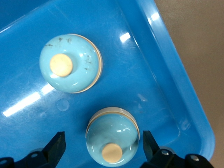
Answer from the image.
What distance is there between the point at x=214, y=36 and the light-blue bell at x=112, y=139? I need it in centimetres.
Roughly 16.3 cm.
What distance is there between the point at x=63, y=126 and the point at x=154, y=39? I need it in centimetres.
Roughly 14.6 cm.
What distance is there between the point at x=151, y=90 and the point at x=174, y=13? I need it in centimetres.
Roughly 9.1 cm.
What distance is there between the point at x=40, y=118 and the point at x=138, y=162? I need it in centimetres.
Roughly 13.5 cm.
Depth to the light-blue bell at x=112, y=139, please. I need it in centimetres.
That's 13.1 cm.
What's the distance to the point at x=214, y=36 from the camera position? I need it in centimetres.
Maybe 15.5 cm.
